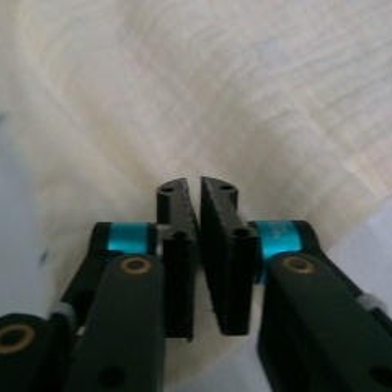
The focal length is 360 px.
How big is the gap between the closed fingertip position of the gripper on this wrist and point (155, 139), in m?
0.033

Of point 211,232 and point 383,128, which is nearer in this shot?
point 211,232

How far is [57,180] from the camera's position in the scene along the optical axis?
0.390 ft

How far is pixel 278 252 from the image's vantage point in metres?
0.079

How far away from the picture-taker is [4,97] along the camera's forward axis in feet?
0.430

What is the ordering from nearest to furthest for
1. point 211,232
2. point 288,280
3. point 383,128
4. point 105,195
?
point 288,280
point 211,232
point 105,195
point 383,128

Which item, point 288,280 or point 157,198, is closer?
point 288,280

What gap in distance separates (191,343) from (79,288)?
1.37 inches

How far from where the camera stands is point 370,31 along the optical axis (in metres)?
0.160

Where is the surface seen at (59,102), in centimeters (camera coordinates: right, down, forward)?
(-5.3, -3.6, 13.2)

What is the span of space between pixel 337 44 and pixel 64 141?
0.392 feet

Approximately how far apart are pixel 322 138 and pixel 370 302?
0.080 meters

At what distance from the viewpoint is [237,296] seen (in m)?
0.078

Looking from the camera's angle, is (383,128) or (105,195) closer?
(105,195)

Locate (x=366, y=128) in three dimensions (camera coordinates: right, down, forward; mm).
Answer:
(63, -25, 139)

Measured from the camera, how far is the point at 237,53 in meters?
0.149

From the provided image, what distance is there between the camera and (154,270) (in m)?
0.067

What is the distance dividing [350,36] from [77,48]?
0.116m

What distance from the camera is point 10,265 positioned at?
106 millimetres

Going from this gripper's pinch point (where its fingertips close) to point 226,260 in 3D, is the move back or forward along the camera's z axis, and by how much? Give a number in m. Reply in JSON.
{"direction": "back", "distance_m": 0.035}

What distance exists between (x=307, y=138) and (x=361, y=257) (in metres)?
0.044

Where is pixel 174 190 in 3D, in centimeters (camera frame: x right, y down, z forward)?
(-0.6, -0.2, 9.5)

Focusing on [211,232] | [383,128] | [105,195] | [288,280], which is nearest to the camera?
[288,280]

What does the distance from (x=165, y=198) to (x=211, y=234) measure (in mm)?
15

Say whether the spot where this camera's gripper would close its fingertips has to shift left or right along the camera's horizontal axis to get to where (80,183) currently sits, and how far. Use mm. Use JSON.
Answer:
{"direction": "left", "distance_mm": 36}

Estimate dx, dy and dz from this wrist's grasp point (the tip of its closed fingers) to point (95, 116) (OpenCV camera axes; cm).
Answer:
(-3.4, -3.6, 1.8)

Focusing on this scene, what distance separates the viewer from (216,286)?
0.084m
